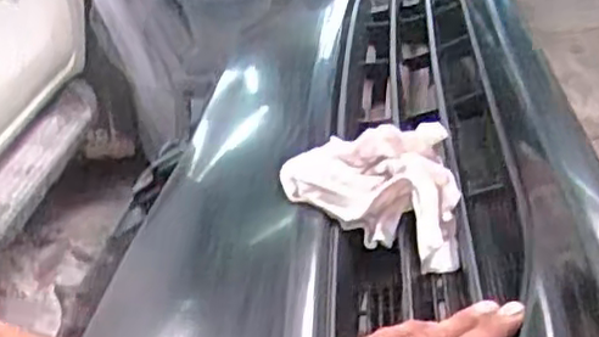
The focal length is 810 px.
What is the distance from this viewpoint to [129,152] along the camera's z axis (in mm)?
2355

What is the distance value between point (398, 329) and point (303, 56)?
667 millimetres

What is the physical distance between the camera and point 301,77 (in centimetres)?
108.3

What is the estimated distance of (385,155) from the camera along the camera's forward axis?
570 millimetres

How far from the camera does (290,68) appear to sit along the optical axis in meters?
1.082

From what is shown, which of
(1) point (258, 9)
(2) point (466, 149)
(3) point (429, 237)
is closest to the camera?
(3) point (429, 237)

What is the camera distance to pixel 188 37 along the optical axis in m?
2.318

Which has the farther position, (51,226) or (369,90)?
(51,226)

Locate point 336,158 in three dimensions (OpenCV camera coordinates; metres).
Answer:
(0.027, -0.007, 0.572)

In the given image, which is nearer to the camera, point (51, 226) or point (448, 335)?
point (448, 335)

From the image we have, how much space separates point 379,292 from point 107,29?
1951mm

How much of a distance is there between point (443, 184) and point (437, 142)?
0.174ft

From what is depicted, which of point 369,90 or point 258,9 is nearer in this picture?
point 369,90

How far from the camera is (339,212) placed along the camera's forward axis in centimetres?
55.5

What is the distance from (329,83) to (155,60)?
54.67 inches

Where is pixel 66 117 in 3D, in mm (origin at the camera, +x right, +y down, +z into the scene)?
(-583, -128, 2125)

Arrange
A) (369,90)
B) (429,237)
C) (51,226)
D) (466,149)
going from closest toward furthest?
(429,237) < (466,149) < (369,90) < (51,226)

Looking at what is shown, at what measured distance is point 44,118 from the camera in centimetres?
211.0

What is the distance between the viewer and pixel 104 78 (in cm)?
234.8

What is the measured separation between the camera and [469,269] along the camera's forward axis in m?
0.548

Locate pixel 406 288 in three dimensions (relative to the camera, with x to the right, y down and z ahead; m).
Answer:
(0.070, 0.079, 0.524)

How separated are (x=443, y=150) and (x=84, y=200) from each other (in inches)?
77.09

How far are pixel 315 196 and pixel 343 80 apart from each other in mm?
487
